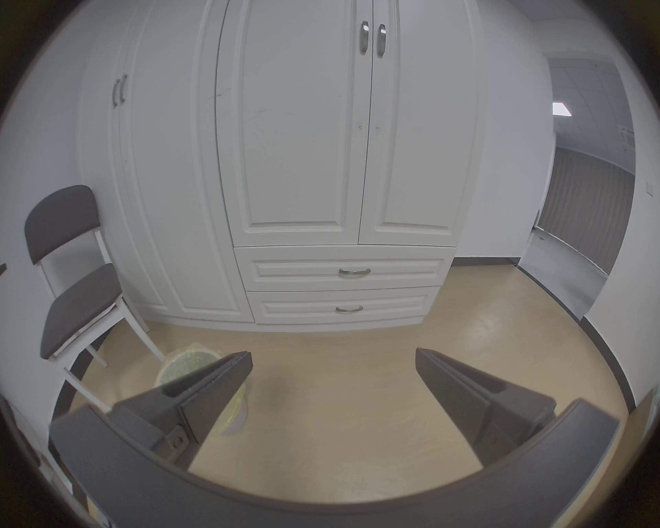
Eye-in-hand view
Q: The spot at pixel column 356, row 139 and the spot at pixel column 267, row 106: distance?
A. 79 cm B. 44 cm C. 24 cm D. 144 cm
A: C.
Q: Please tell me the depth of the spot at pixel column 302, row 338 as seen from the camera.
A. 354 cm B. 76 cm C. 164 cm D. 764 cm
A: B.
Q: How far does the spot at pixel column 267, row 106 lie from the point of view of this shot?
A. 33 cm B. 199 cm C. 60 cm D. 109 cm
A: A.
Q: How much distance separates the camera from the spot at pixel column 219, row 338?
A. 16 cm B. 34 cm C. 71 cm
A: C.
Q: Does the spot at pixel column 356, row 139 appear deeper in the image than the spot at pixel column 389, row 266?
A. Yes B. No
A: B.
